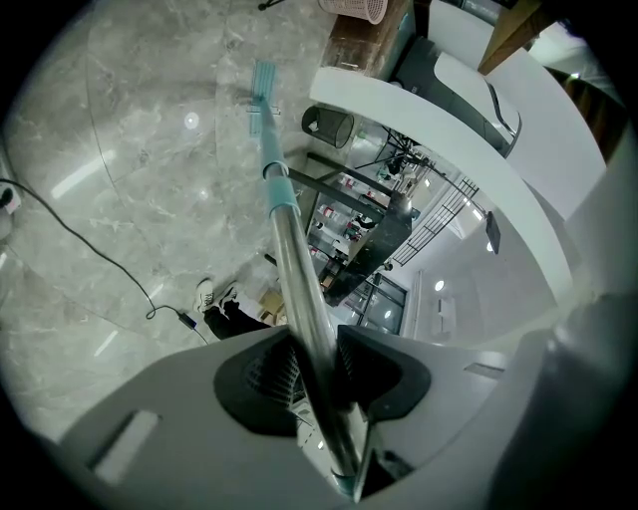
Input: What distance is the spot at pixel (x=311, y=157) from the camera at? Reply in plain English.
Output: Depth: 104 centimeters.
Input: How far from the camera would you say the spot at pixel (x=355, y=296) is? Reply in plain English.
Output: About 643 centimeters from the camera.
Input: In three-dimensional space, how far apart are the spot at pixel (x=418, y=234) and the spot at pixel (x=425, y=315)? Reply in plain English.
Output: approx 356 centimeters
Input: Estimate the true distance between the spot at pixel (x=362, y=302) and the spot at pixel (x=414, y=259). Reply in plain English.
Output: Around 350 centimeters.
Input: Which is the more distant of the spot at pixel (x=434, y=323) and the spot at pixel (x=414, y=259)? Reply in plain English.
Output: It's the spot at pixel (x=414, y=259).
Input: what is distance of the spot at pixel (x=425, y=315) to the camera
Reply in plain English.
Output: I'd say 527 centimeters.
